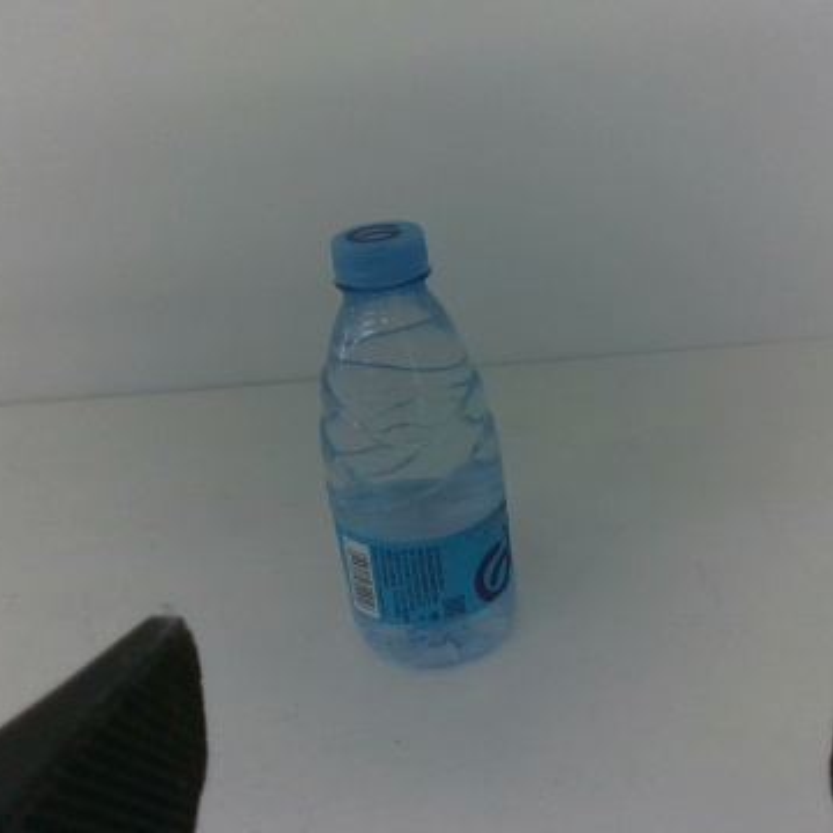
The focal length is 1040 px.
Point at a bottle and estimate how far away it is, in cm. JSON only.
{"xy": [415, 484], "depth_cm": 35.6}
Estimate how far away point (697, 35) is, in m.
0.558
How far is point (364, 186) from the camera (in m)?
0.605
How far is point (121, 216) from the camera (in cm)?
62.0
